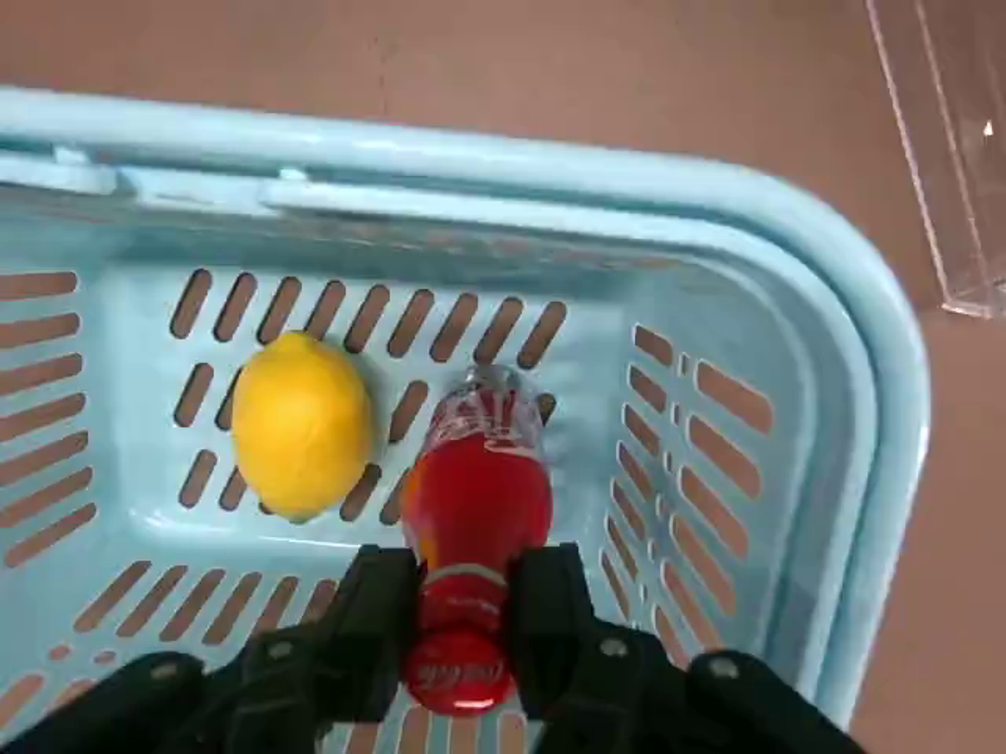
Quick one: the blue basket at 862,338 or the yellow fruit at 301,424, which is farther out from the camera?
That's the yellow fruit.
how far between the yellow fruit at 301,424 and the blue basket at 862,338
About 0.207 metres.
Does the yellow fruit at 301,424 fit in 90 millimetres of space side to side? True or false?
true
